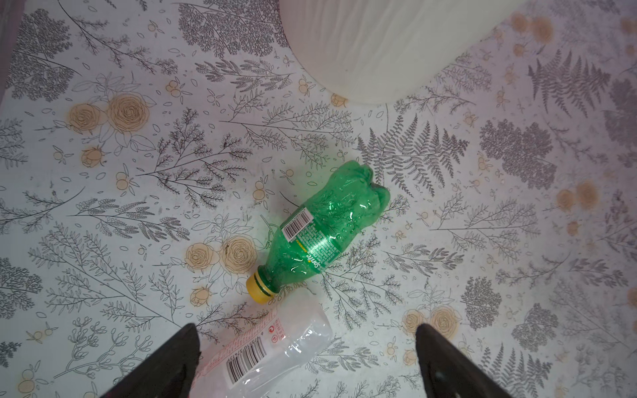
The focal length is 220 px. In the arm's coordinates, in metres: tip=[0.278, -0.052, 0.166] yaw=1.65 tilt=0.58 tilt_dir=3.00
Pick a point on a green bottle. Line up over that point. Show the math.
Green bottle: at (320, 234)
Spot straight below the gripper: (289, 280)
Gap right in the image ≈ 0.026 m
Gap up in the image ≈ 0.040 m
Image right, in the arm's axes = (cos(yaw), sin(yaw)) = (cos(1.65), sin(1.65)) = (-0.079, 0.997)
Image up, in the arm's axes = (-sin(yaw), cos(yaw)) = (-0.997, -0.079)
Move = gap right · image right + gap up · image up = 0.026 · (-0.079, 0.997) + 0.040 · (-0.997, -0.079) = (-0.042, 0.023) m
New position = tip + move = (0.278, -0.052) + (-0.042, 0.023) = (0.236, -0.029) m
Distance to move = √((-0.042)² + 0.023²) = 0.048 m
Lined up before moving (within 0.02 m)? 0.048 ≥ 0.02, so no
